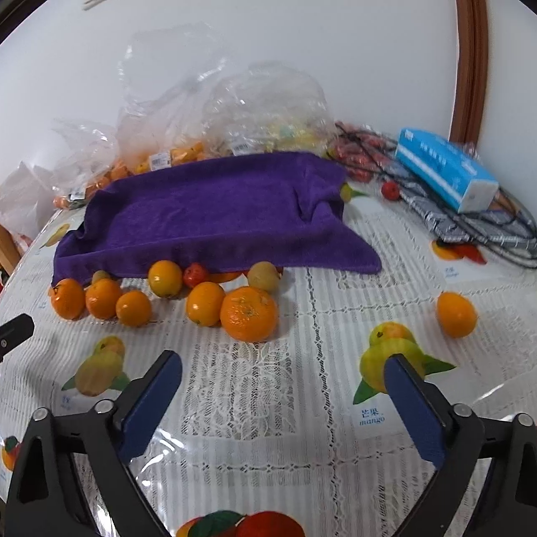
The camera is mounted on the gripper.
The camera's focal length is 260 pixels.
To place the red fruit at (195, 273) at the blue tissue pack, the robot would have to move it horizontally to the right in the image.
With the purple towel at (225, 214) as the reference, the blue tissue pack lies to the right in the picture.
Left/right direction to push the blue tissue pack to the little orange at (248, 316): left.
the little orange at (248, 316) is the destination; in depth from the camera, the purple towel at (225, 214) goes closer
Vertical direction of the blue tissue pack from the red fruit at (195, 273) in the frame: up
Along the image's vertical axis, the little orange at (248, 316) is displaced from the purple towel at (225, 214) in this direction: down.
